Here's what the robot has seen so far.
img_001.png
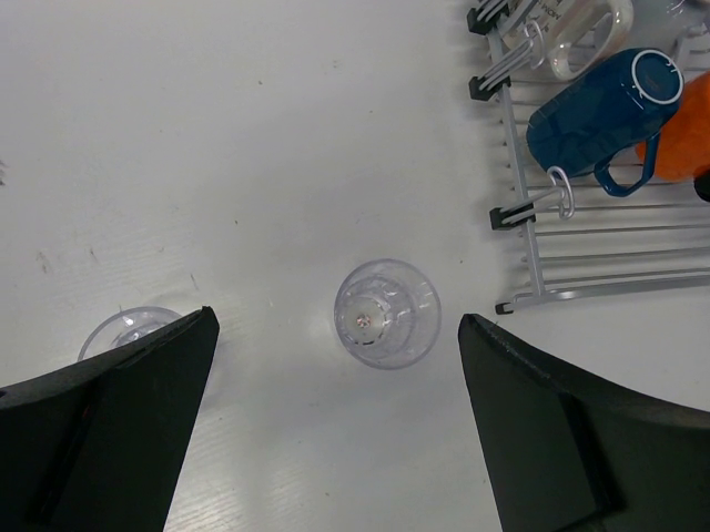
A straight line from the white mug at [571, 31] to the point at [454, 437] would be 40.0cm long.
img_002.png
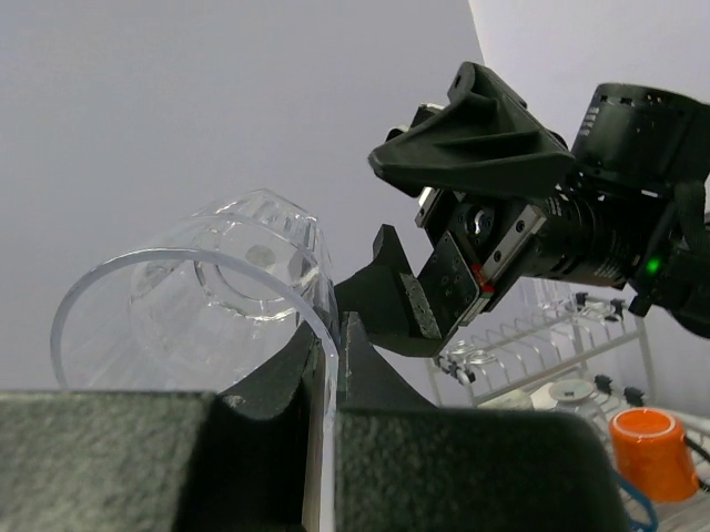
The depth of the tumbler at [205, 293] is 19.1cm.
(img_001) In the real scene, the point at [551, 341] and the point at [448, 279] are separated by 12.8cm, point to point.
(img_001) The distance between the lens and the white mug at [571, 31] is 40.6cm.
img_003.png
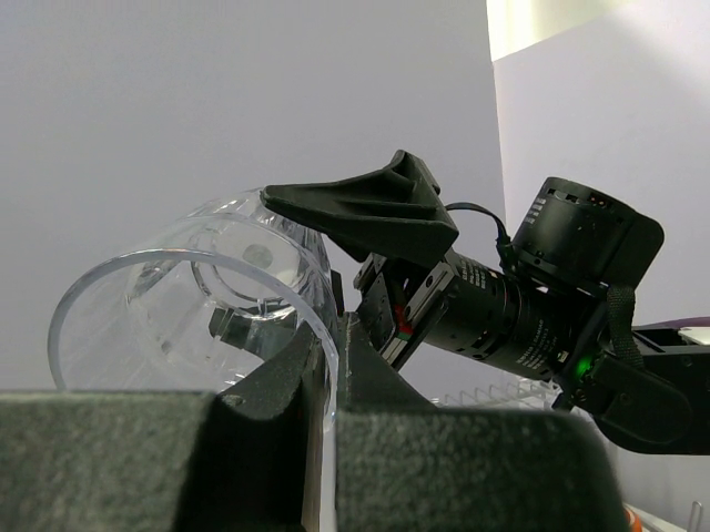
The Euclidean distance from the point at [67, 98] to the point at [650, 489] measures 112.4cm.
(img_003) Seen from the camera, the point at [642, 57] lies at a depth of 70.1cm.
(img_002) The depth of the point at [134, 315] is 17.0cm.
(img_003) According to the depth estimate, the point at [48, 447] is 3.1cm from the camera.
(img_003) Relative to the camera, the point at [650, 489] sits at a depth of 77.3cm.
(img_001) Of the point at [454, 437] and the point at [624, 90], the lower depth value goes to the point at [624, 90].
